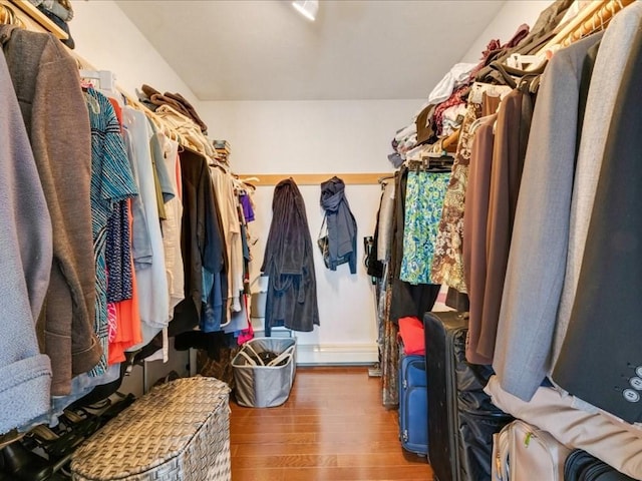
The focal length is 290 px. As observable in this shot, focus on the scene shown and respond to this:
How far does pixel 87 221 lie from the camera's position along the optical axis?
597mm

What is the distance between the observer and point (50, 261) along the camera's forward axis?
19.6 inches

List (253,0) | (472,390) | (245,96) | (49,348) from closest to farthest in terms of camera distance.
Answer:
1. (49,348)
2. (472,390)
3. (253,0)
4. (245,96)

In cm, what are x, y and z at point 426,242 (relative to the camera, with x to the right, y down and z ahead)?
(55, 1, 153)

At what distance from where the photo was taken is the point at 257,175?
8.55ft

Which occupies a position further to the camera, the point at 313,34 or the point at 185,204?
the point at 313,34

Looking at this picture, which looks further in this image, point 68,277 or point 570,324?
point 68,277

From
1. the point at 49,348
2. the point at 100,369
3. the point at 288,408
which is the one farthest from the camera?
the point at 288,408

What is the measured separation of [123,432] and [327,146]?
2318 mm

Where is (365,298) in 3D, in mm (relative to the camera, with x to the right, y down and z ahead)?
(406, 525, 2666)

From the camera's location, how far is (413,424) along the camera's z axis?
1.50 m

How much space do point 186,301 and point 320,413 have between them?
4.21 ft

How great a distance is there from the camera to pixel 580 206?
1.64 ft

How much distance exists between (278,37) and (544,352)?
2.00 m

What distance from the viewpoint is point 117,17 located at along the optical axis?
61.1 inches

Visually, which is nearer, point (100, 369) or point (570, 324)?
point (570, 324)

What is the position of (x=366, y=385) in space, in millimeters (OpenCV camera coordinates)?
(358, 1137, 2299)

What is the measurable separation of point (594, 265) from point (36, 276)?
0.84 metres

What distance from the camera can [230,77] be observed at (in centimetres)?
221

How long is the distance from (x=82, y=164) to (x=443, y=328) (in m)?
1.24

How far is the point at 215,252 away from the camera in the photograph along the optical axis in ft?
4.18

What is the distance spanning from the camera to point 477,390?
106 cm

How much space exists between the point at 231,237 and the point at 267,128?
1.40 metres
